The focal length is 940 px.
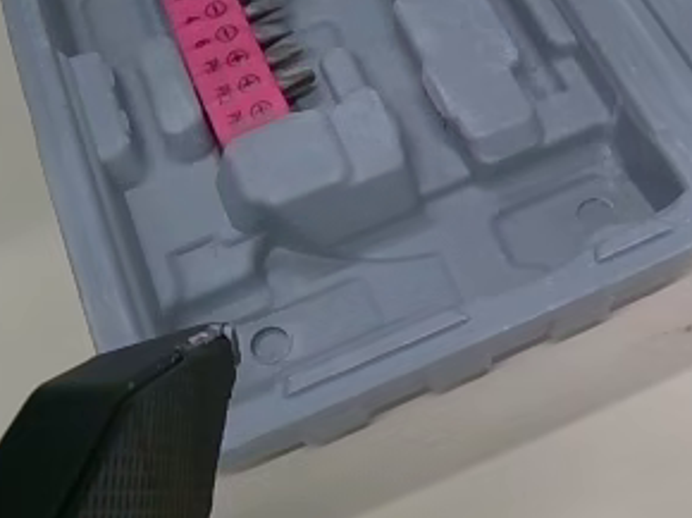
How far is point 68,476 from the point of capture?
0.067 meters

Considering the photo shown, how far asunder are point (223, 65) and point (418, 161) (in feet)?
0.156

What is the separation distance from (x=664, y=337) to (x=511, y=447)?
3.7cm

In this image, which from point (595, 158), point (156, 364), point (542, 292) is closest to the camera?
point (156, 364)

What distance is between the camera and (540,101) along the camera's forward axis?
0.630 ft

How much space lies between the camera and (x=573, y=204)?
18.2 centimetres

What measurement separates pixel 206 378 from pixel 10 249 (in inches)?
5.27

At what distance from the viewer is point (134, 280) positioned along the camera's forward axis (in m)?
0.190

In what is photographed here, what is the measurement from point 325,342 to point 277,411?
0.068 ft

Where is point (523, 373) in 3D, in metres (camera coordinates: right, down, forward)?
(0.034, 0.022, 0.178)

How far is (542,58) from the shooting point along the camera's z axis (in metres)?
0.196

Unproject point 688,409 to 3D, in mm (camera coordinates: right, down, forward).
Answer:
(63, 28, 168)

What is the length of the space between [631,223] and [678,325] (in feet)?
0.073

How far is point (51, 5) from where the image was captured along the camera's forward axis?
0.743 ft

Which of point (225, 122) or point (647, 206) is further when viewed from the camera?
point (225, 122)

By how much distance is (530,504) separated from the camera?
0.165 meters

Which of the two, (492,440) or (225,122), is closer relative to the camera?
(492,440)

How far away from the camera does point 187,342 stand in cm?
9.4

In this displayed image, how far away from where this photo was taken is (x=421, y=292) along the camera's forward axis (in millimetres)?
182

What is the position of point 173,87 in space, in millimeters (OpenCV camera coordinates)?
(-36, -37, 206)

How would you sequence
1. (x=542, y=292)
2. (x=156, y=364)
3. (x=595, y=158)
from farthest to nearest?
1. (x=595, y=158)
2. (x=542, y=292)
3. (x=156, y=364)

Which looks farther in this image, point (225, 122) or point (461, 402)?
point (225, 122)
